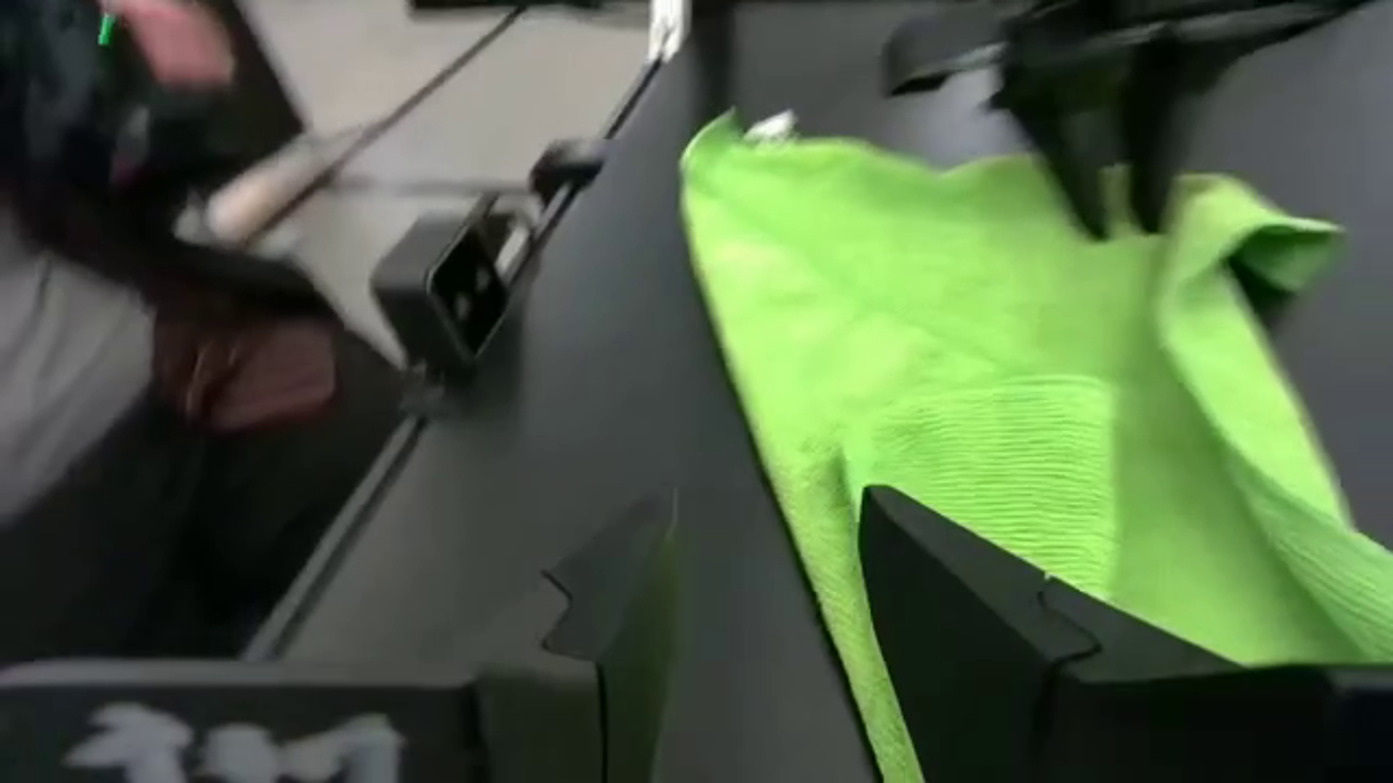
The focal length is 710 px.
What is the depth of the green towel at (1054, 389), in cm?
24.1
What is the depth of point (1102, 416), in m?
0.21
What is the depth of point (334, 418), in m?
0.61
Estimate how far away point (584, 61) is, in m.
2.71
